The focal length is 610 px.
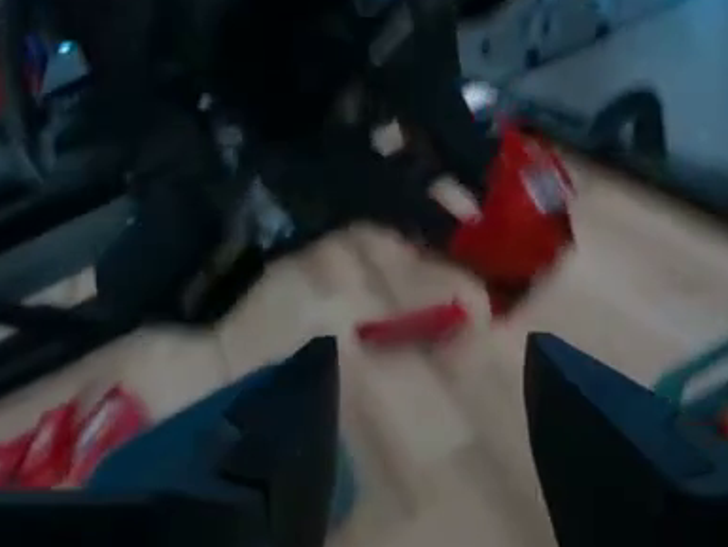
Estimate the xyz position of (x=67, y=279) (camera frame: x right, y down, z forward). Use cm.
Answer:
(-35.0, 0.7, 72.0)

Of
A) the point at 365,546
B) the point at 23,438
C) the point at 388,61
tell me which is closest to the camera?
the point at 388,61

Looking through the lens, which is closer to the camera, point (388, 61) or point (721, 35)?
point (388, 61)

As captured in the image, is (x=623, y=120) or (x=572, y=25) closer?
(x=623, y=120)

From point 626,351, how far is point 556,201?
0.271 m

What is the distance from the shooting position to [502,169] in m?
0.172

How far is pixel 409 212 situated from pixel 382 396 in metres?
0.280

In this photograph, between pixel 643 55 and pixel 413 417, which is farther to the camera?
pixel 643 55

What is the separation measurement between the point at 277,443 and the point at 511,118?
0.665 metres

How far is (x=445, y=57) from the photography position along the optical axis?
0.599 ft

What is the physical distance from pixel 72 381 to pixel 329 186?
0.478 meters

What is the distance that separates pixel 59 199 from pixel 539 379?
87.3 cm

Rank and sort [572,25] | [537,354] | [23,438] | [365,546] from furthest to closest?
[572,25] > [23,438] > [365,546] > [537,354]

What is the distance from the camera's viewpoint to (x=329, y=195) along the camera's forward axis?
186 mm

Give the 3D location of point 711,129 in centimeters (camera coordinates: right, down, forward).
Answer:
(120.9, -50.0, 211.5)

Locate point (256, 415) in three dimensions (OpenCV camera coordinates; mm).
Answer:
(-13, 17, 75)

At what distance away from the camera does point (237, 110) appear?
0.179m

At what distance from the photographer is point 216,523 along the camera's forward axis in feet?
0.154

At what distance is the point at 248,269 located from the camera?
0.220m

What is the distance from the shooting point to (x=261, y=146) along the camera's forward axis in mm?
180

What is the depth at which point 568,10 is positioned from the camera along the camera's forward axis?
324.5cm

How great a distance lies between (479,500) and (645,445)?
30.7cm

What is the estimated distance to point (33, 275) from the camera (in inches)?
31.49
